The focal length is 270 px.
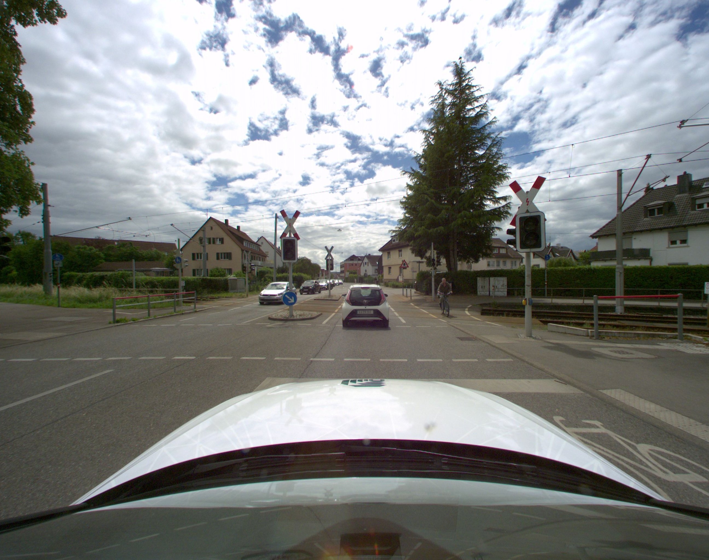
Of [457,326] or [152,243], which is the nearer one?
[457,326]

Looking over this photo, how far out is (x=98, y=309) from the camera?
14.2 metres

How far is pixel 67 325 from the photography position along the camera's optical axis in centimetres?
969

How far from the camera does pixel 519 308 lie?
1570 cm

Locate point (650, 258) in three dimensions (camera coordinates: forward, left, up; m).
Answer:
(25.54, -28.00, 1.92)

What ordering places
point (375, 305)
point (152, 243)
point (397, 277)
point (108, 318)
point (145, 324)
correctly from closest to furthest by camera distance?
point (375, 305) < point (145, 324) < point (108, 318) < point (397, 277) < point (152, 243)

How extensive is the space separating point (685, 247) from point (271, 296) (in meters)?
35.9

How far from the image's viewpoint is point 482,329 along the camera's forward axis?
8204 mm

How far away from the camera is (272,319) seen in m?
10.3

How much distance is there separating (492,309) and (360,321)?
937cm

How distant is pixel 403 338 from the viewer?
7.18 m

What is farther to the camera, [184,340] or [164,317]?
[164,317]

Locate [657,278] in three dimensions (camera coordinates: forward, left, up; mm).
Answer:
(16068, -18044, 20)

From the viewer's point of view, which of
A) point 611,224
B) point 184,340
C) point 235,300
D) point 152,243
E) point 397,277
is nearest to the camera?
point 184,340

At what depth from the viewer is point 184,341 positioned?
681 centimetres

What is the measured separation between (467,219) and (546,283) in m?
7.21

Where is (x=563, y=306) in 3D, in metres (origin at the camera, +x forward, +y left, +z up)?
(14.95, -11.50, -1.56)

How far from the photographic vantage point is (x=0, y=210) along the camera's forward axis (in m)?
9.09

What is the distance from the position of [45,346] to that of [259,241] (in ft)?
233

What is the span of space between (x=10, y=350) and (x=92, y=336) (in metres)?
1.56

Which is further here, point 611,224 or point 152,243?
point 152,243

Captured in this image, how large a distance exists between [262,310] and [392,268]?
3618cm

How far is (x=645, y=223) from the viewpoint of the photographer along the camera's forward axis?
26261mm
